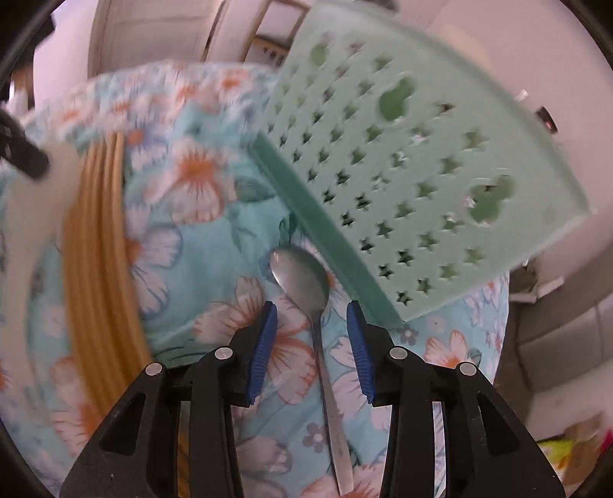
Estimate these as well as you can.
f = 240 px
Q1. Would you say the basket seen at <422, 172> is behind the metal spoon seen at <307, 282>, depth-wise, from the camera's view?
A1. No.

Q2. What depth does the camera see the spot at <441, 279> at?
A2. About 3.8 in.

Q3. Tell me how far it is between the spot at <357, 199> and the metal spoon seen at <307, 282>.
A3. About 1.9 in.

